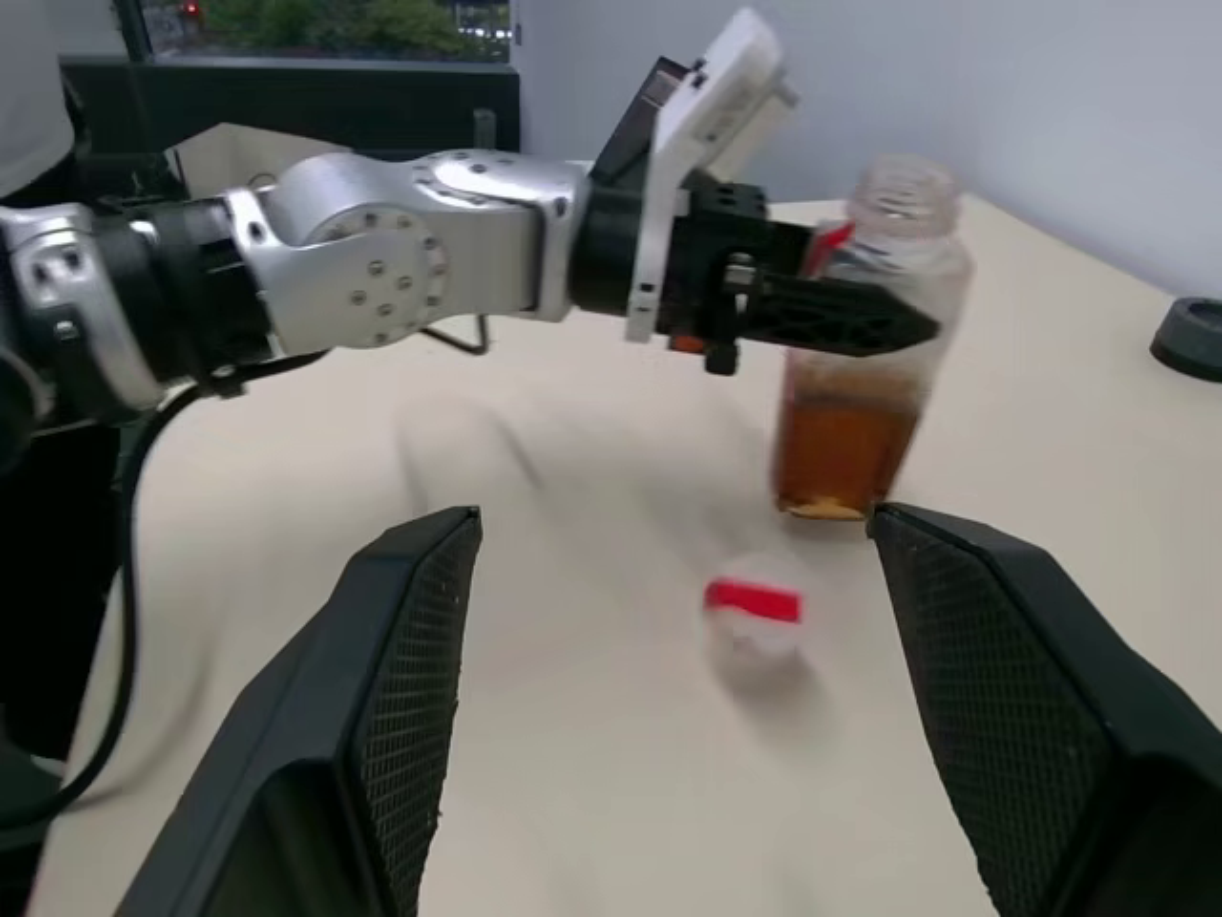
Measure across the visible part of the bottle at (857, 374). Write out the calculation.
Actual size ≈ 16.6 cm
Endpoints: (800, 515), (942, 169)
Apparent size = √((942 − 800)² + (515 − 169)²) = 374 px
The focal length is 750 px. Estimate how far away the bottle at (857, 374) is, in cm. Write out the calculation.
Distance = focal length × actual size / apparent size = 750 × 16.6 / 374 = 33.3 cm
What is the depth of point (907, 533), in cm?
9.4
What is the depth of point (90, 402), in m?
0.249
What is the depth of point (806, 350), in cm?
30.2
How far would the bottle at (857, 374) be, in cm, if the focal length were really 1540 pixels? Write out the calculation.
Distance = focal length × actual size / apparent size = 1540 × 16.6 / 374 = 68.4 cm
